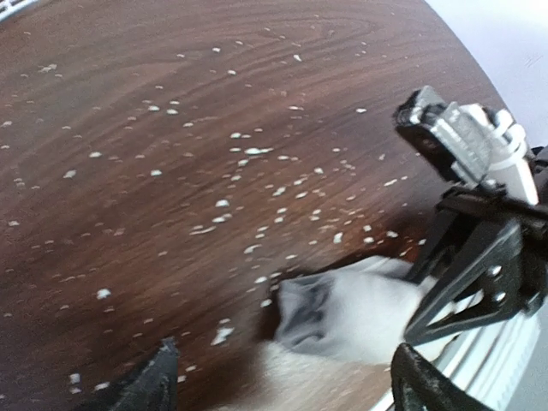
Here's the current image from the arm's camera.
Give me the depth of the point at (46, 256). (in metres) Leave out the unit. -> 0.118
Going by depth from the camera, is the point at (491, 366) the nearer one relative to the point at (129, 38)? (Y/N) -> N.
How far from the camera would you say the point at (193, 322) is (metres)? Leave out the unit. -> 0.138
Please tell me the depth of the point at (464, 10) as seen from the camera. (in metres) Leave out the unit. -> 0.371
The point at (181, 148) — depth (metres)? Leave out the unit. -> 0.161
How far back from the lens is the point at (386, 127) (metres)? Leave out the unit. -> 0.227
